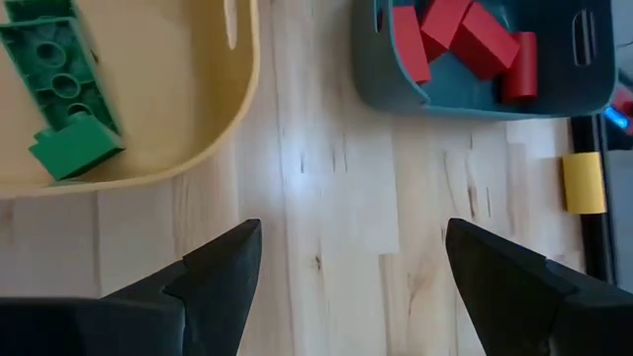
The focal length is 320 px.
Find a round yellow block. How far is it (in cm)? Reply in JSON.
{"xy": [581, 163], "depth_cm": 32.2}
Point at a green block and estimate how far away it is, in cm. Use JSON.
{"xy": [69, 149], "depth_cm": 15.7}
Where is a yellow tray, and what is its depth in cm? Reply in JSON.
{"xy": [179, 68], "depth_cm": 22.3}
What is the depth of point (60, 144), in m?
0.15
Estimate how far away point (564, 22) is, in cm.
28.3
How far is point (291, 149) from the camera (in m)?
0.25
